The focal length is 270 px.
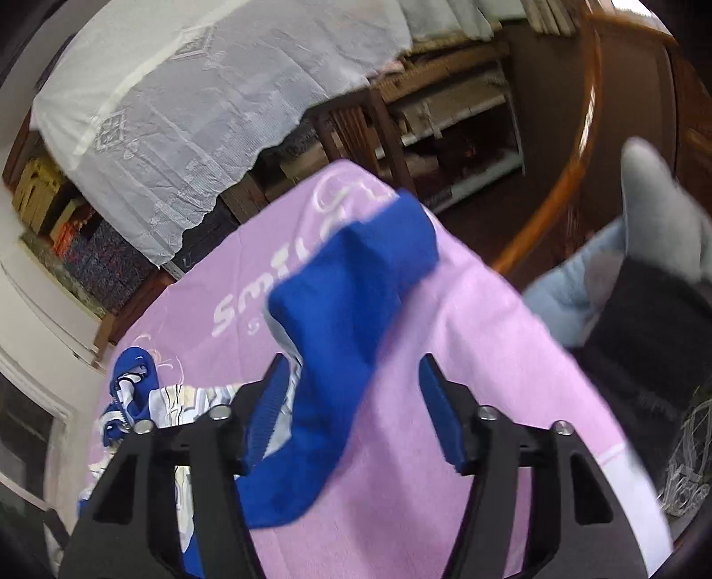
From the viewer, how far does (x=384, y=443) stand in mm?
154

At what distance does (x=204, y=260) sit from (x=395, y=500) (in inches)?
22.28

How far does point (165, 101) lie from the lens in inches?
23.94

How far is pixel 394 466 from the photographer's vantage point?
0.142 meters

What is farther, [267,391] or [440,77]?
[440,77]

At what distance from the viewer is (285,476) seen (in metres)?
0.155

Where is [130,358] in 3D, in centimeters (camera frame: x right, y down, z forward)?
(-40.8, 12.2, 36.6)

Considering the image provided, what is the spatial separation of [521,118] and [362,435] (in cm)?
151.1

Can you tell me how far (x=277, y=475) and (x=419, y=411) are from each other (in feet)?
0.361

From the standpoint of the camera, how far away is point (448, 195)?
1.260m

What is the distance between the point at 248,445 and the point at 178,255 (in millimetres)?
1323

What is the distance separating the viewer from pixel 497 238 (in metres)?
1.103

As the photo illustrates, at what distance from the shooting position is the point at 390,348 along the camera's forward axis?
196mm

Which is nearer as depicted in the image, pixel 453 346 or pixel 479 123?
pixel 453 346

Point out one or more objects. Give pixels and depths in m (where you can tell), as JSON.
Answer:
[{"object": "white lace cloth", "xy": [213, 103]}, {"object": "curved wooden rail", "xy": [569, 183], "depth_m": 0.291}, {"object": "pink cloth", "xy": [468, 378]}, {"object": "wooden chair", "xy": [356, 128], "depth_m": 0.688}]

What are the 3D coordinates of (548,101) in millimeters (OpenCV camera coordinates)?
(793, -772, 692)

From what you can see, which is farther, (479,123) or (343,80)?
(479,123)

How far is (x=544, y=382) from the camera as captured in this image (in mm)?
127
